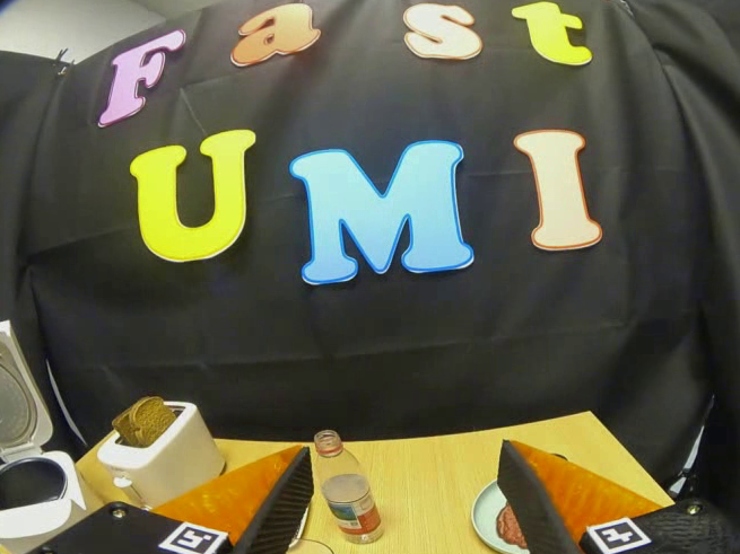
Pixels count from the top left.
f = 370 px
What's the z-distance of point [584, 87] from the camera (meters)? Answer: 0.657 metres
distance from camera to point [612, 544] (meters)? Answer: 0.046 metres
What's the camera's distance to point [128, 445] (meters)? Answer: 0.418 metres
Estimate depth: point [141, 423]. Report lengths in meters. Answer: 0.435 metres
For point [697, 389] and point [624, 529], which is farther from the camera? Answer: point [697, 389]
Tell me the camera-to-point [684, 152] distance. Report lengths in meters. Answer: 0.591 metres
